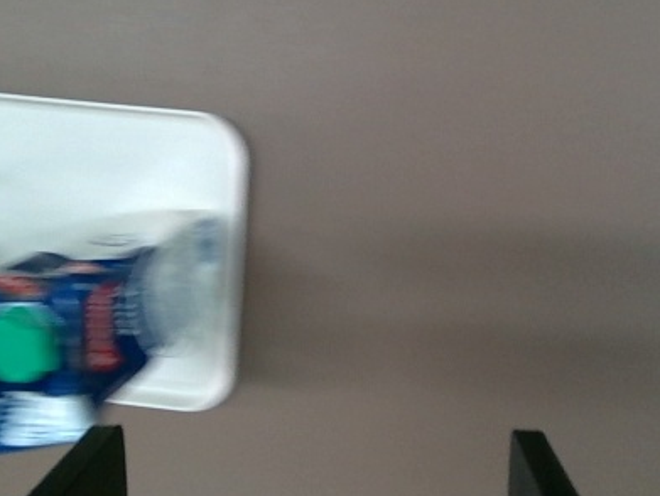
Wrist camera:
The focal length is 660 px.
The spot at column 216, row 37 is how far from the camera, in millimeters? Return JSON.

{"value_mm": 443}

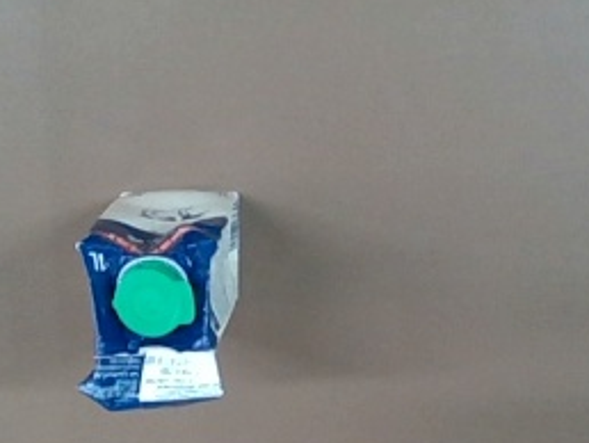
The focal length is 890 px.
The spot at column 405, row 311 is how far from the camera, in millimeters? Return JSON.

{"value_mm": 575}

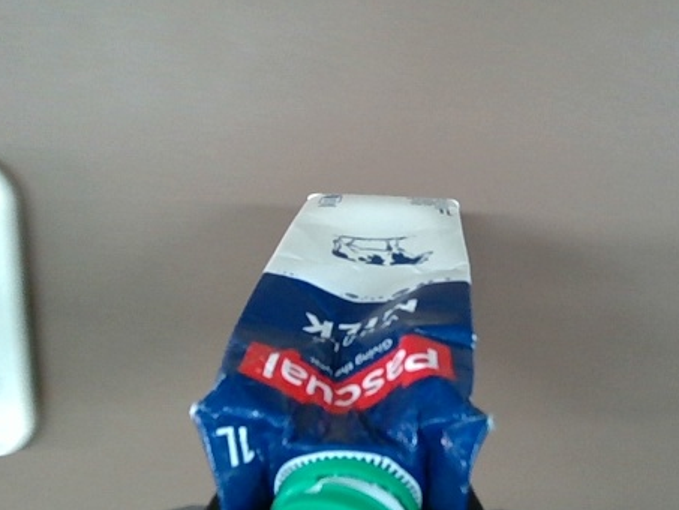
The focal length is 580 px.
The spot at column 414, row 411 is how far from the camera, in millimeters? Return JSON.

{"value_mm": 121}

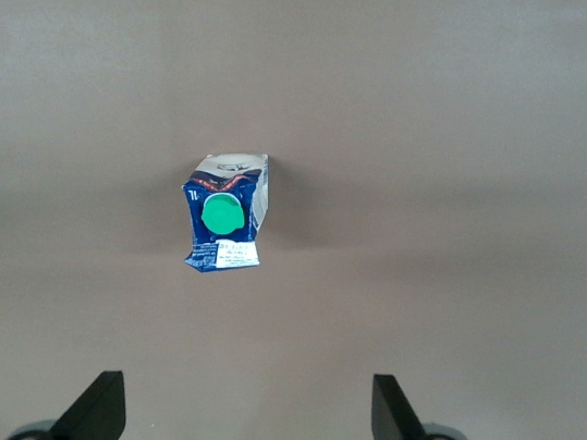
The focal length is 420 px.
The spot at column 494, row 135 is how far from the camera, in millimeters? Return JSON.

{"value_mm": 523}

